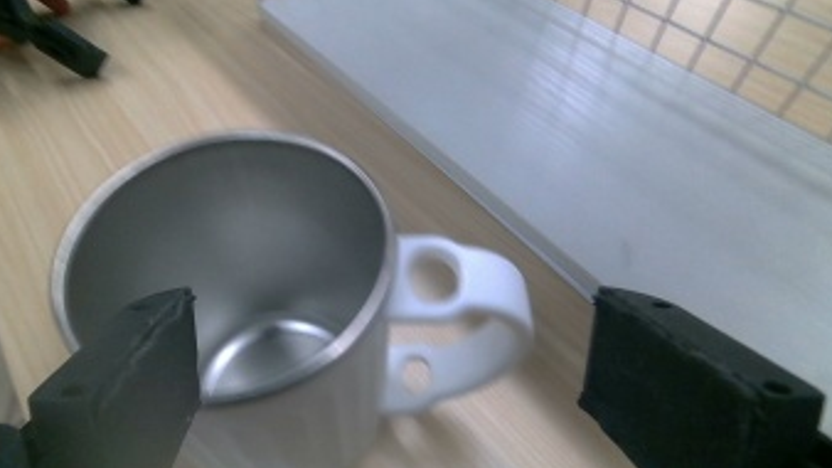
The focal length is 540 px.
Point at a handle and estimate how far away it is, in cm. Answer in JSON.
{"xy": [466, 363], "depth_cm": 18.8}
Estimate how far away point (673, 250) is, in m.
0.23
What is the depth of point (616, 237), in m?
0.24
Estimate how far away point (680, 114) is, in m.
0.28
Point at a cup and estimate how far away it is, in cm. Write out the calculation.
Pixel: (242, 217)
Edges: (138, 160), (405, 412)
Size in pixels = sqrt((405 - 138)**2 + (412 - 160)**2) = 367 px
Actual size ~ 12.8 cm
Depth = focal length * actual size / size in pixels = 540 * 12.8 / 367 = 18.8 cm
